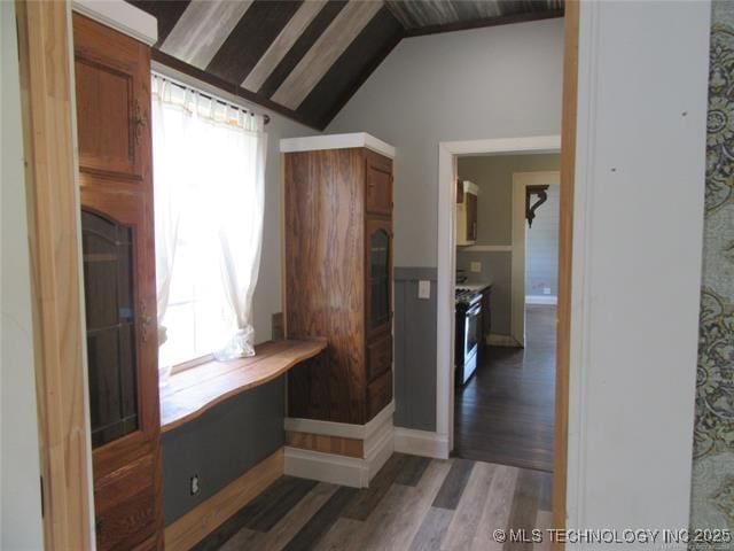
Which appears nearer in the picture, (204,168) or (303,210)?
(204,168)

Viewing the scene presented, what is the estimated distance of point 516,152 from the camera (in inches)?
131

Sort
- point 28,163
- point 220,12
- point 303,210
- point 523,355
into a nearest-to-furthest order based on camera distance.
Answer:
1. point 28,163
2. point 220,12
3. point 303,210
4. point 523,355

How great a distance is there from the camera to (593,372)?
0.58m

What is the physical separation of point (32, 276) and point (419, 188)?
2.87 meters

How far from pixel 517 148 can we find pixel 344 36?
1300mm

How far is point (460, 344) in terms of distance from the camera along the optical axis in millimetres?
4945

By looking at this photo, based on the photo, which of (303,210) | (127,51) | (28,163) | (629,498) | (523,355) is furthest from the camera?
(523,355)

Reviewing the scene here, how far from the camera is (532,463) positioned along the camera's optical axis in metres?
3.47

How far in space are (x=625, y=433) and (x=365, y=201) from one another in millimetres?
2611

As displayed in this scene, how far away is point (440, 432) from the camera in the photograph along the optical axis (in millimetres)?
3578

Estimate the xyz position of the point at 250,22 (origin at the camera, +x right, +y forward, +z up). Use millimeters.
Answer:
(-559, 2432, 1214)

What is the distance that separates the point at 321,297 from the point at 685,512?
271 centimetres

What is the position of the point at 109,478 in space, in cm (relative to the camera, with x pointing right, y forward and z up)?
(-78, 153, -61)

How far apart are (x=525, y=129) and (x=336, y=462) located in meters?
2.45

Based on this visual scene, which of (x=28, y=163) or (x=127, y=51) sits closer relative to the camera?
(x=28, y=163)

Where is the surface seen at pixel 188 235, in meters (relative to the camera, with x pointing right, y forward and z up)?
(-0.88, 2.50, 0.20)

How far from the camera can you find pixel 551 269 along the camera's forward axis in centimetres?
1056

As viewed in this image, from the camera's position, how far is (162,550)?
1763 millimetres

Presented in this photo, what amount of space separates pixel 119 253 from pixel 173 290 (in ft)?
2.87

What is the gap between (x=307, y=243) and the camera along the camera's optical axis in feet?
10.5

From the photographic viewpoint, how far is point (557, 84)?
3201 millimetres

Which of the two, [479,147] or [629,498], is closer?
[629,498]
